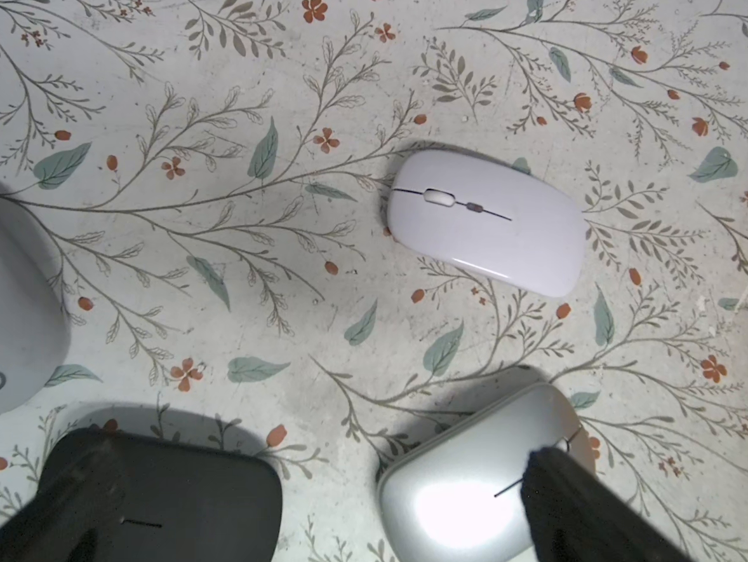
Seen from the wrist camera, if the gripper carried a box over to the light grey mouse @ (455, 523), which way would the gripper move, right or left? right
Looking from the bottom of the picture upward, is the white mouse @ (472, 213) seen later than the light grey mouse @ (455, 523)? yes
